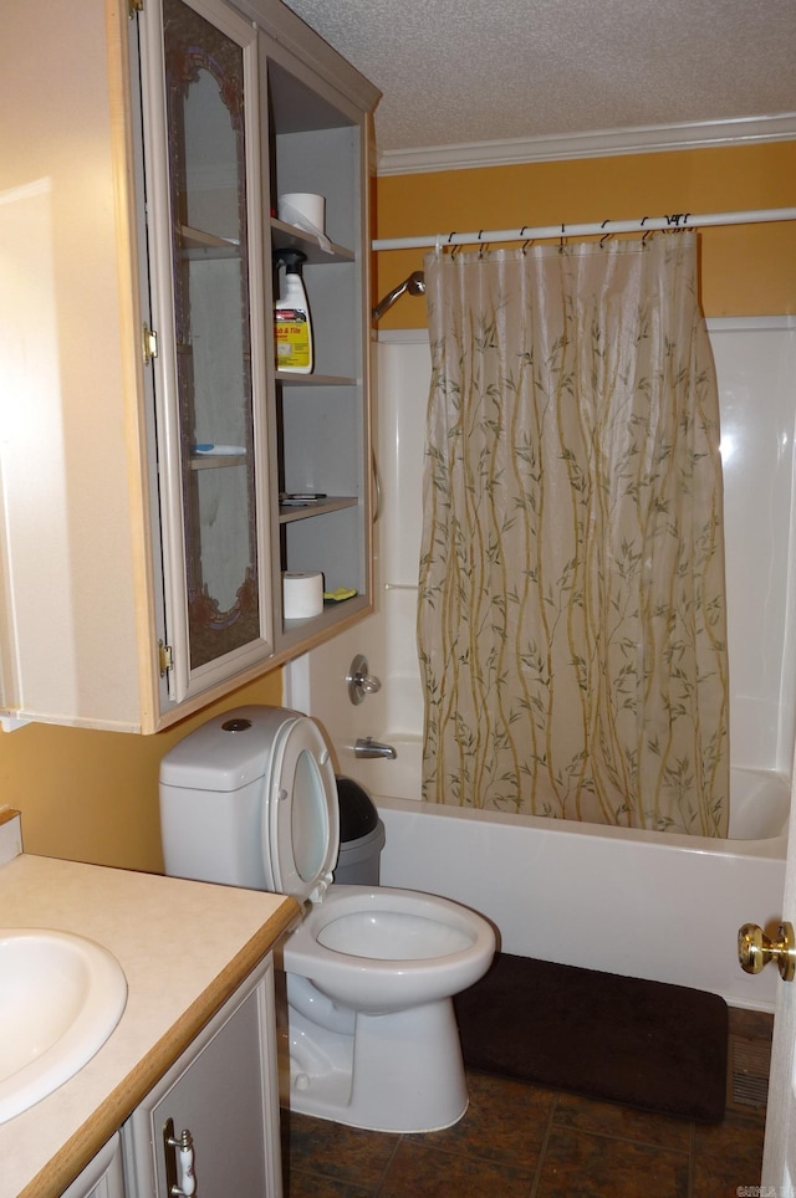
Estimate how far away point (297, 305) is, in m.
2.049
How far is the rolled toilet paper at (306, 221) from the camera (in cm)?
200.4
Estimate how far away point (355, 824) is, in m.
2.457
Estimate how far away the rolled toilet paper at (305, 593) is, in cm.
205.3
